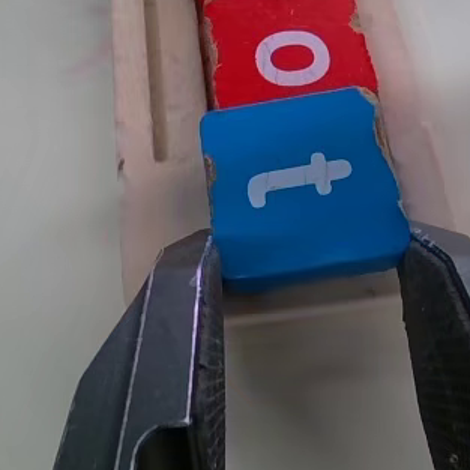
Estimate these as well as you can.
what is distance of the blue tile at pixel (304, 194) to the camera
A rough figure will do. 10 cm.
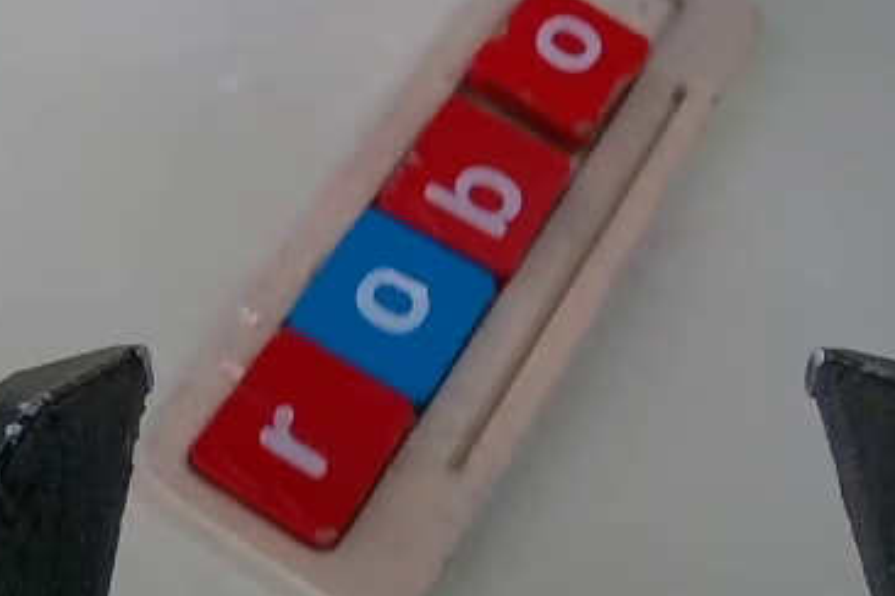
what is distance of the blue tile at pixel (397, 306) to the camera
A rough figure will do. 19 cm.
